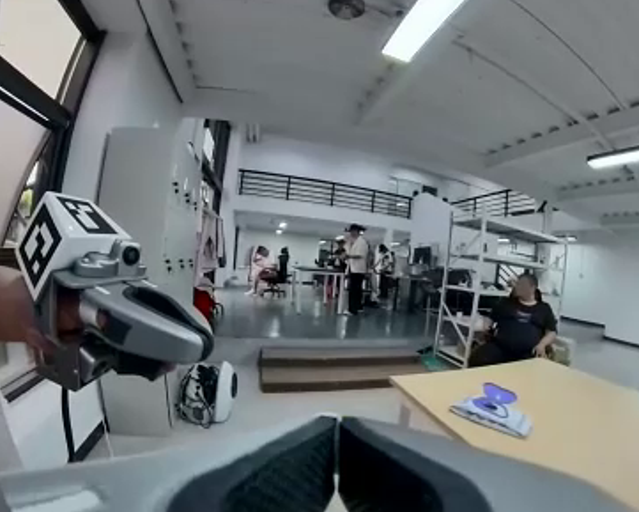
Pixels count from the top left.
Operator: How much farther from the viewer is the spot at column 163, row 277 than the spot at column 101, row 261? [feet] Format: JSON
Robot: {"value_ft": 4.2}
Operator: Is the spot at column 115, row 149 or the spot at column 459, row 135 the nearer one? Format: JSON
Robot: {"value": "spot at column 115, row 149"}
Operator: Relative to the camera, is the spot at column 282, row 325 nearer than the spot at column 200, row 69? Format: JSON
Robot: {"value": false}
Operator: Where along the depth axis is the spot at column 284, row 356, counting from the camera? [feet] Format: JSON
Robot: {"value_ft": 8.7}
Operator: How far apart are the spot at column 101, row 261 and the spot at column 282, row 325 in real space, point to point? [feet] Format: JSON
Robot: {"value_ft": 11.6}
